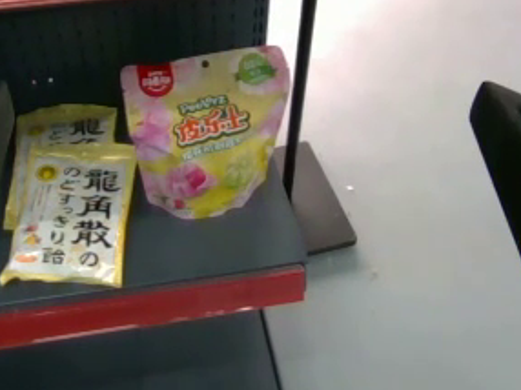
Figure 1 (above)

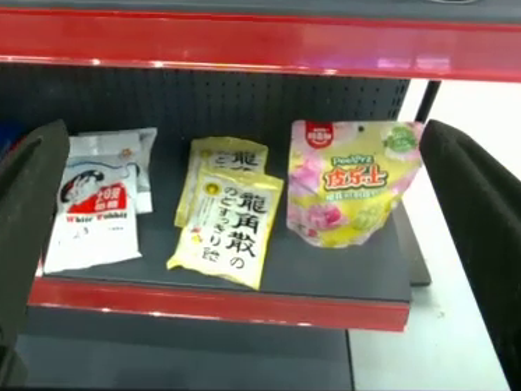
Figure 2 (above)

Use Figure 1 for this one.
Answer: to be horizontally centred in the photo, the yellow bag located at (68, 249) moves right.
